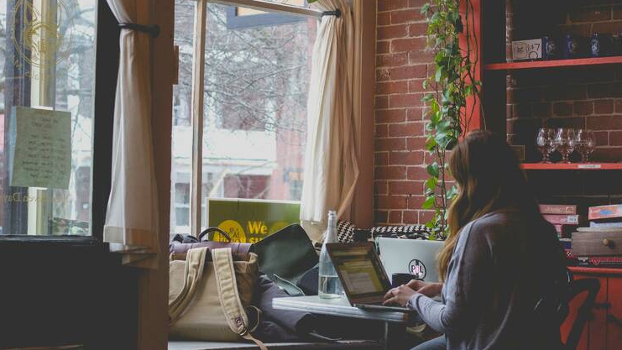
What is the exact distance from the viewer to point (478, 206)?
8.25 ft

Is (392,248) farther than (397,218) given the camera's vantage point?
No

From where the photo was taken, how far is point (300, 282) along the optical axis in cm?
372

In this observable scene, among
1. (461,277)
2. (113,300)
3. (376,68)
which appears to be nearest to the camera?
(461,277)

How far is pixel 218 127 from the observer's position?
14.7ft

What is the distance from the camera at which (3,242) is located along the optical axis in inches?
101

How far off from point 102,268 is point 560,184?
258 centimetres

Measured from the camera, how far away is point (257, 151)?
463 cm

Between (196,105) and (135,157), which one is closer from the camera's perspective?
(135,157)

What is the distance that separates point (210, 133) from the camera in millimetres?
4441

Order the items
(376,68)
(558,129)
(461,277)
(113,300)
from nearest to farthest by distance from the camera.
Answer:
1. (461,277)
2. (113,300)
3. (558,129)
4. (376,68)

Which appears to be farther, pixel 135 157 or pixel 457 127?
pixel 457 127

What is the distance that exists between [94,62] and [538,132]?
2.37 m

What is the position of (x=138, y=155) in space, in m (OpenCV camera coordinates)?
(-0.58, -0.07, 2.70)

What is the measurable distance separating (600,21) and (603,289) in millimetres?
1436

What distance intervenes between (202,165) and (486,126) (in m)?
1.54

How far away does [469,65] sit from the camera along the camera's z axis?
13.8ft

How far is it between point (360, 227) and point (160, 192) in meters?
2.08

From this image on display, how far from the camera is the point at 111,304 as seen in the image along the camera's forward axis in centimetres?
279

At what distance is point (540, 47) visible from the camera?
4.15m

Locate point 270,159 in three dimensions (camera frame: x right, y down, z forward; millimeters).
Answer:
(-235, -88, 4680)

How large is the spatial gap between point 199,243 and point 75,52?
121cm

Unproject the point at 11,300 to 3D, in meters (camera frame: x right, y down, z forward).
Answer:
(-0.96, 0.40, 2.58)
